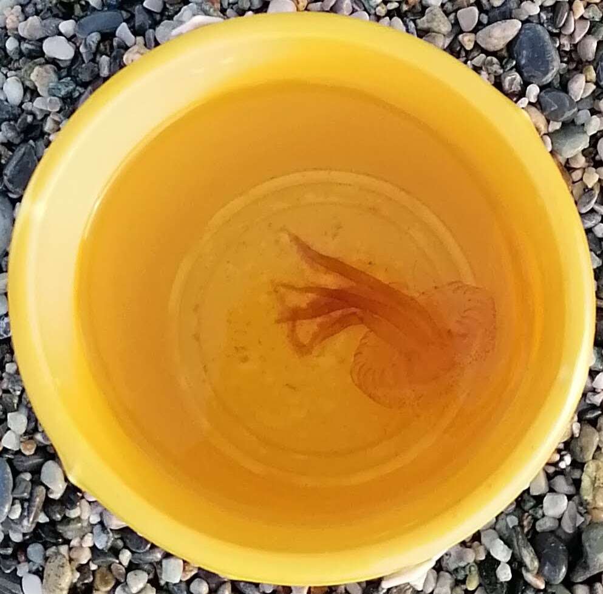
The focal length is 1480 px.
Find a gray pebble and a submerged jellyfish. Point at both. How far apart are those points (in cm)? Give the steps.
Gray pebble: pixel (498, 34), depth ~ 61.8 cm
Submerged jellyfish: pixel (391, 328), depth ~ 60.2 cm
Offset in the image plane ~ 13.1 cm
Depth offset = 61.8 - 60.2 = 1.6 cm
Total distance = sqrt(offset in the image plane**2 + depth offset**2) = sqrt(13.1**2 + 1.6**2) = 13.2 cm
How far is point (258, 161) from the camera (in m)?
0.59
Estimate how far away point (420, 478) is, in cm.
54.9
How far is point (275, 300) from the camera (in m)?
0.60
